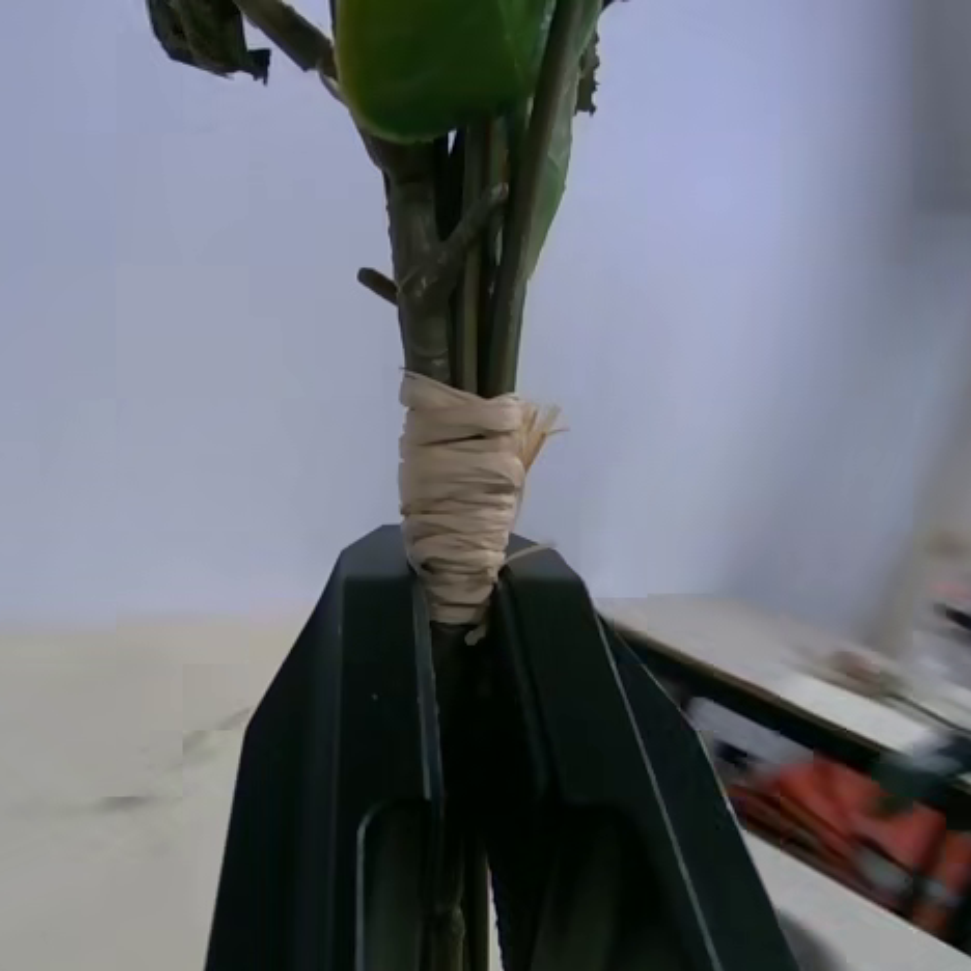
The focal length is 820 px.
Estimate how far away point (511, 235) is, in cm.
7.2
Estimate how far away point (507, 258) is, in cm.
7.3
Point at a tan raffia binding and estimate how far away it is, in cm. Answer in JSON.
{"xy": [465, 488], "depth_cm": 7.6}
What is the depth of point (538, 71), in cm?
6.9
